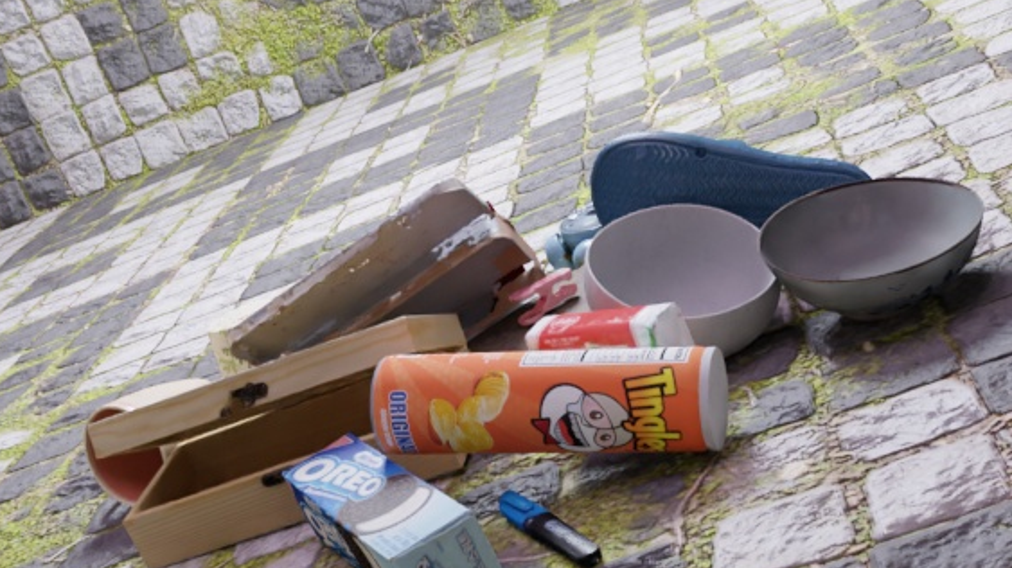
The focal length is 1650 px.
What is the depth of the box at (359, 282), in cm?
124.6
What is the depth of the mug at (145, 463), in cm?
132.4
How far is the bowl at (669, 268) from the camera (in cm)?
113.6
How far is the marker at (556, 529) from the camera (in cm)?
95.7
